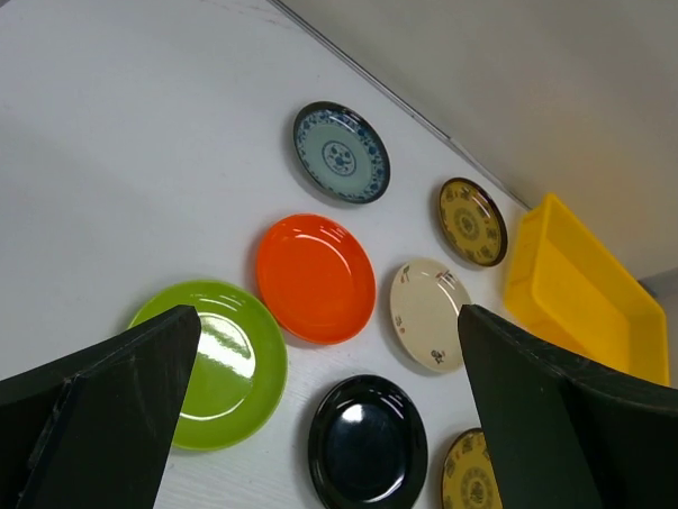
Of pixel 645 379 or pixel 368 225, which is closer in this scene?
pixel 368 225

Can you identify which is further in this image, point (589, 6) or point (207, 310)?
point (589, 6)

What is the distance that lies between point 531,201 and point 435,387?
455mm

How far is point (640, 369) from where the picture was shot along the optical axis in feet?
2.597

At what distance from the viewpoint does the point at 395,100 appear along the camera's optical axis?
2.307 ft

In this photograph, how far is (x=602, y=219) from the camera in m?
0.815

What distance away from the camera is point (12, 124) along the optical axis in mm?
387

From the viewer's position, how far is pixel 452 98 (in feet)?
2.290

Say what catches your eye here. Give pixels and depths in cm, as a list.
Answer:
- lime green plate (223,366): 40.5 cm

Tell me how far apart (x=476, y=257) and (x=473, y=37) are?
31.2cm

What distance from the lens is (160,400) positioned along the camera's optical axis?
0.386 feet

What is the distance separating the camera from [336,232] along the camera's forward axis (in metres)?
0.526

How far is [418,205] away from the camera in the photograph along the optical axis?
2.116 ft

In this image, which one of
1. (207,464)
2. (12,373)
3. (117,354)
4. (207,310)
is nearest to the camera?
(117,354)

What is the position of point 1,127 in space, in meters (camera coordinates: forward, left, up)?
(0.381, 0.290, 0.109)

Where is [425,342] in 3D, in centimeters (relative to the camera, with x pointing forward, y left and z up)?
(55.4, -11.0, -11.1)

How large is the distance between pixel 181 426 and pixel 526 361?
1.133 ft

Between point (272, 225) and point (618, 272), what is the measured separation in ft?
2.230
